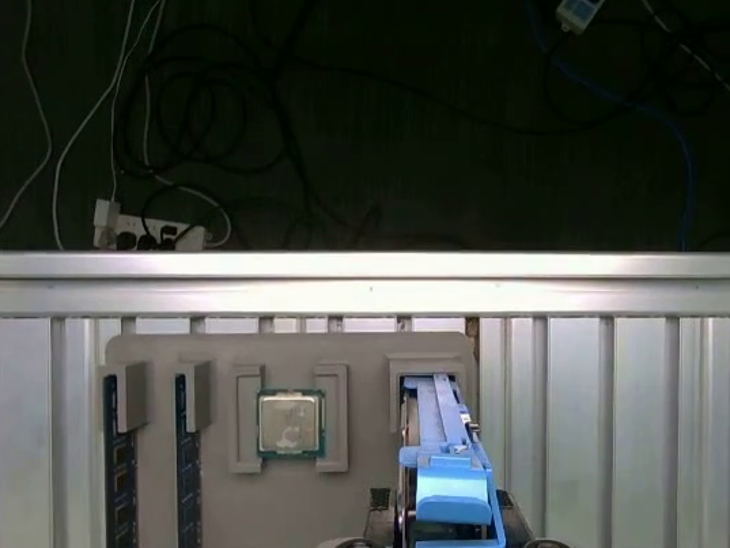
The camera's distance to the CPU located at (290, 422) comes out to 293 millimeters.
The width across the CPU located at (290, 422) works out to 36 millimeters.
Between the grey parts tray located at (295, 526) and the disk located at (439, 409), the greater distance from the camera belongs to the grey parts tray.
